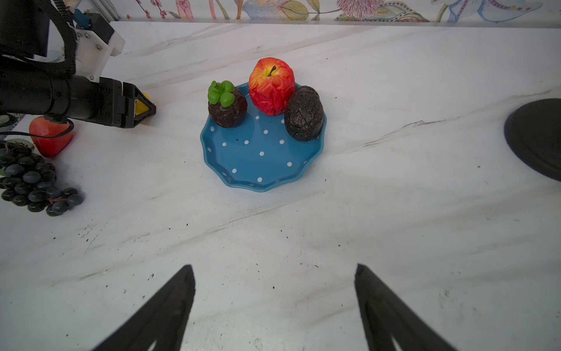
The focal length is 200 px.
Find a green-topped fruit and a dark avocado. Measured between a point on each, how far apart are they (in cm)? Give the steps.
Green-topped fruit: pixel (226, 99), depth ≈ 28.4 cm
Dark avocado: pixel (304, 108), depth ≈ 25.7 cm
Gap in the image plane ≈ 11.0 cm
Depth gap = 28.4 - 25.7 = 2.7 cm
Straight-line distance = sqrt(gap in the image plane^2 + depth gap^2) = sqrt(11.0^2 + 2.7^2) = 11.3 cm
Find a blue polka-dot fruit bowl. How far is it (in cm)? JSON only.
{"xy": [256, 157], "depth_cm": 30.1}
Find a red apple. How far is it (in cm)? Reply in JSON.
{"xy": [271, 78], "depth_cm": 27.3}
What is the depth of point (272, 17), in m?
0.482
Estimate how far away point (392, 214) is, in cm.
24.8
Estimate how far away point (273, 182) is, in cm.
28.0
